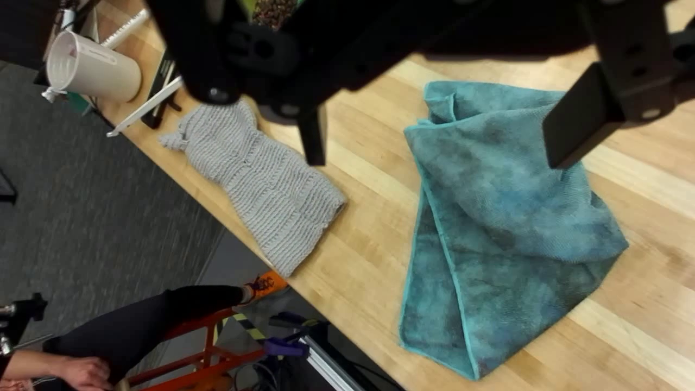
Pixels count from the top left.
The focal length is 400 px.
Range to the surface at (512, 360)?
346 millimetres
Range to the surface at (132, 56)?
635 millimetres
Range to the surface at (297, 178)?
451 millimetres
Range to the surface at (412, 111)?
401 millimetres
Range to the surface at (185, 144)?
535 millimetres
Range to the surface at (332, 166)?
442 millimetres
